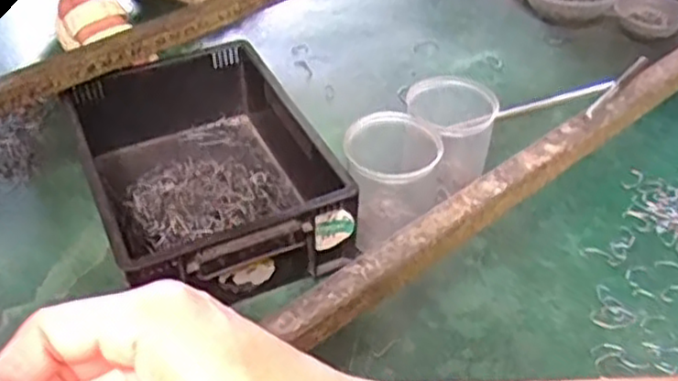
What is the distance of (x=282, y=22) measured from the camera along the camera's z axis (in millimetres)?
1231

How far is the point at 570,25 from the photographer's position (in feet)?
3.954

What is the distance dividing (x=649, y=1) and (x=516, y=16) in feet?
0.706

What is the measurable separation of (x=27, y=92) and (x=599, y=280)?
2.208 ft

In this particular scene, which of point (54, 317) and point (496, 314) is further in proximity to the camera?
point (496, 314)

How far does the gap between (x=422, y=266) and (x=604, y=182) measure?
1.324 feet

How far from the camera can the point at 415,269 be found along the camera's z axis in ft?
2.027

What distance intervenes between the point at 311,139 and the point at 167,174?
184 mm

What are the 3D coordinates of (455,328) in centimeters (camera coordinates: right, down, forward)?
(12.1, 14.3, 74.9)

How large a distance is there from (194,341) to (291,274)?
559 millimetres

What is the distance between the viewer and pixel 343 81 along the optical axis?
1.109m

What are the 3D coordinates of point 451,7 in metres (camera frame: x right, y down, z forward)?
(0.197, -0.322, 1.268)

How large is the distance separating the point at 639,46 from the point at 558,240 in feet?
1.487

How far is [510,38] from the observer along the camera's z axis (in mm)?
1177

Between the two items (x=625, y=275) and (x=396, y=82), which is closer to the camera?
(x=625, y=275)

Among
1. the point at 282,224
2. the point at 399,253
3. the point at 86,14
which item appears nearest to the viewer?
the point at 399,253

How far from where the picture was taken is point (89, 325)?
22.7 cm

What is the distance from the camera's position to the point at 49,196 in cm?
89.6

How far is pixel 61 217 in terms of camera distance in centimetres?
86.8

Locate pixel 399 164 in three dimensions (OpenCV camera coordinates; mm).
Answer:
(75, -32, 886)

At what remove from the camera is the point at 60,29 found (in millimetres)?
1142

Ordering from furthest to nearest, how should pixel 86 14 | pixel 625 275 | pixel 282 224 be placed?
pixel 86 14
pixel 625 275
pixel 282 224

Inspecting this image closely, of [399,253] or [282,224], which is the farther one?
[282,224]
